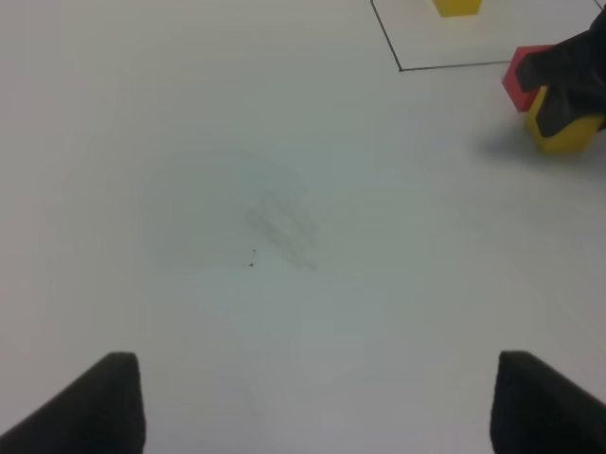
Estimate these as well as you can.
To reach the yellow block at (573, 139), the hand has to go right.
Right now, the red block at (523, 99) is 17.2 in from the gripper tips.
The along-axis distance from the fingertips to the yellow block at (573, 139) works out to 13.9 in.
